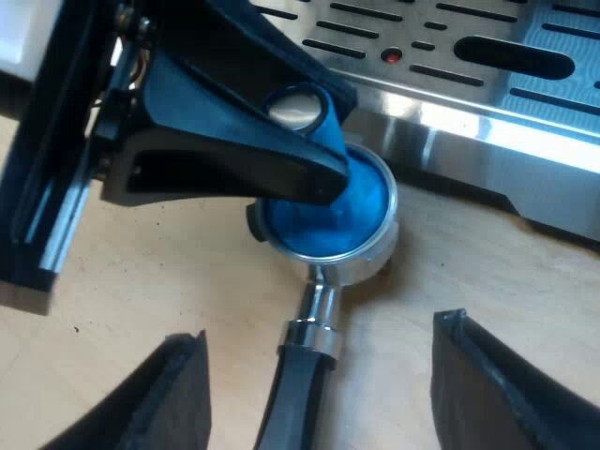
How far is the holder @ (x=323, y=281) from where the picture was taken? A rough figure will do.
10in
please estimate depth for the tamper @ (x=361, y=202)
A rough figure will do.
9in
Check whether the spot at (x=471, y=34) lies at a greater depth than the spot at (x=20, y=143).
Yes
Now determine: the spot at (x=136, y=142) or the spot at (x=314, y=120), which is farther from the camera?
The spot at (x=314, y=120)
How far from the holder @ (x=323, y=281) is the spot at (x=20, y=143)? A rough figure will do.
5in
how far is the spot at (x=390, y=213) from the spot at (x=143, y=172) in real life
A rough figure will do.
4in
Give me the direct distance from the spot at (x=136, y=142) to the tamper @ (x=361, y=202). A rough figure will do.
4in
